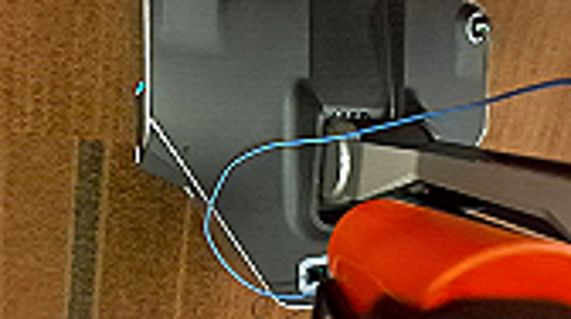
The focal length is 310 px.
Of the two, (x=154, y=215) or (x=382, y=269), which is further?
(x=154, y=215)

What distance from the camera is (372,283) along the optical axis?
0.113 m

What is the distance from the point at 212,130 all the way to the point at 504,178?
33.0 cm

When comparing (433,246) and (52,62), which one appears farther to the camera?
(52,62)

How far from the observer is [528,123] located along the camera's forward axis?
1183 mm

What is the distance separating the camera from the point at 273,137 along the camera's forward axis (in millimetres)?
446

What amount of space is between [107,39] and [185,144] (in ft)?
1.214

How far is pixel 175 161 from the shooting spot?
1.329ft

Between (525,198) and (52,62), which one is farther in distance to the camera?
(52,62)

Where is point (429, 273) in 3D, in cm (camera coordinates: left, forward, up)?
(-4.4, 9.5, -3.5)

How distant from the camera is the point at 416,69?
0.562 meters

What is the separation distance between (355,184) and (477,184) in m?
0.143

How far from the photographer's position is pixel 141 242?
2.293 feet

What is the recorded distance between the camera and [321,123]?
429 millimetres

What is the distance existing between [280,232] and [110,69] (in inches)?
18.81

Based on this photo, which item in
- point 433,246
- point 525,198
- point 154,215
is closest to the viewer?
point 433,246

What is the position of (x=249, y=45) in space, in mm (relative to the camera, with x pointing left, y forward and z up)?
(50, 432, 160)

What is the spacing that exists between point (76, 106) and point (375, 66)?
57.8cm

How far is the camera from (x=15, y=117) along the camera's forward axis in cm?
57.8

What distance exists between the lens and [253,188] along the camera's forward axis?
17.73 inches

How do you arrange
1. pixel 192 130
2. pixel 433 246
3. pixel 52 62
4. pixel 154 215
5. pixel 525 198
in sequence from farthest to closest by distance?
pixel 154 215, pixel 52 62, pixel 192 130, pixel 525 198, pixel 433 246

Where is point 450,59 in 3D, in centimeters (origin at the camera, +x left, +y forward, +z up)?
(-31.6, 59.0, 19.2)

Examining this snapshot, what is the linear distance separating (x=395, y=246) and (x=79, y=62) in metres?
0.693
